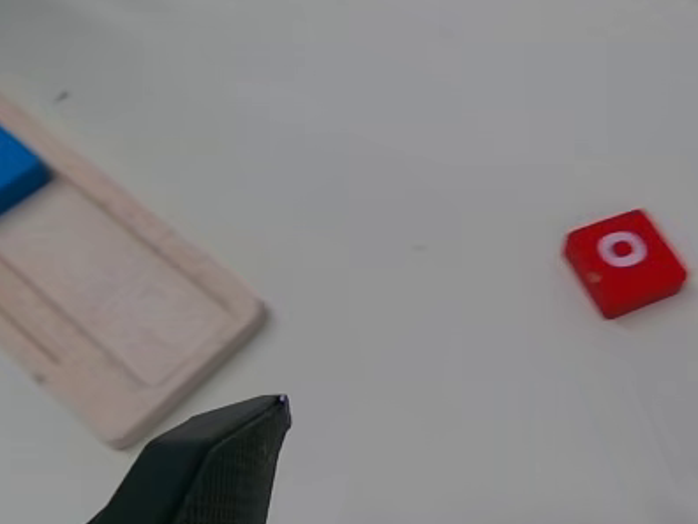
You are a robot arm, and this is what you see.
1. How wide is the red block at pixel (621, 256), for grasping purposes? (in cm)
About 3.2cm, judging by the image.
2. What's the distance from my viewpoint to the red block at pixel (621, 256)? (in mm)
Its depth is about 232mm.
